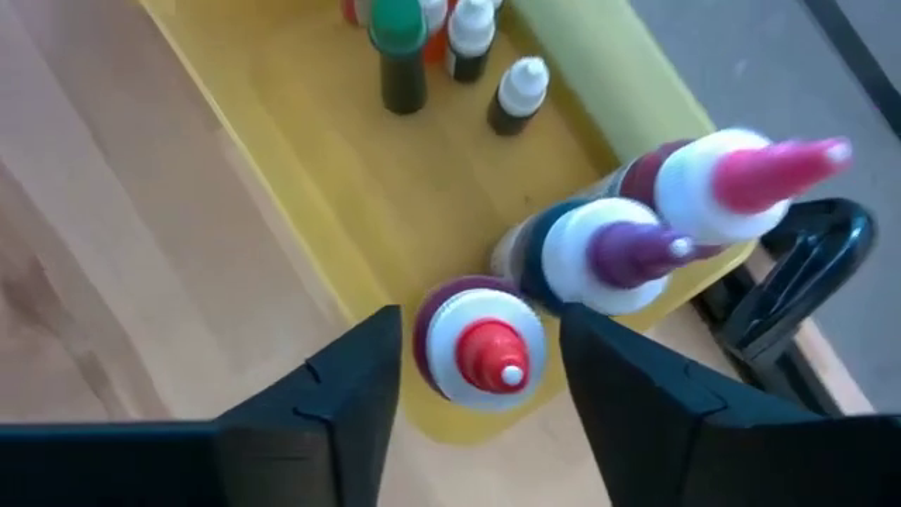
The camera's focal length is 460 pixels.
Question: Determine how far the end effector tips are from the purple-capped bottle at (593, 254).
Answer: 2.9 centimetres.

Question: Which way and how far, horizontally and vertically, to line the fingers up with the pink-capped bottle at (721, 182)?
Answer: 5.2 centimetres right; 3.4 centimetres up.

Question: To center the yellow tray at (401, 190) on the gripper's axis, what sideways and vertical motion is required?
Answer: 3.1 centimetres left; 1.0 centimetres up.

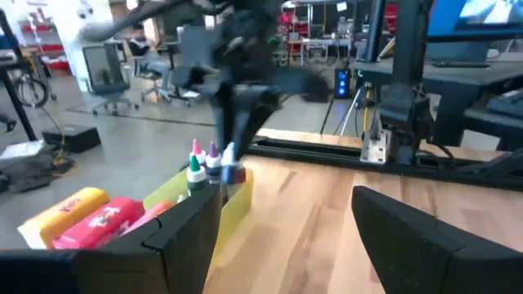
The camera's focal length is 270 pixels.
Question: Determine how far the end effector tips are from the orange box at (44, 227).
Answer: 26.6 centimetres.

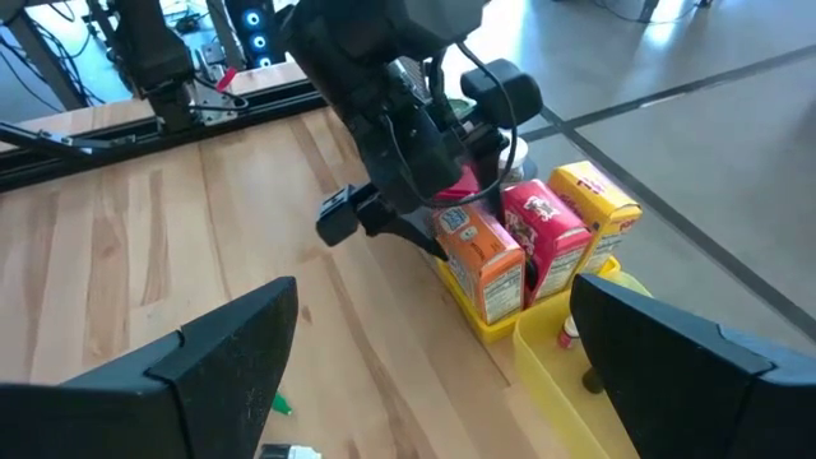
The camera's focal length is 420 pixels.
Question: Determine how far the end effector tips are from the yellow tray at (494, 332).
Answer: 26.9 centimetres.

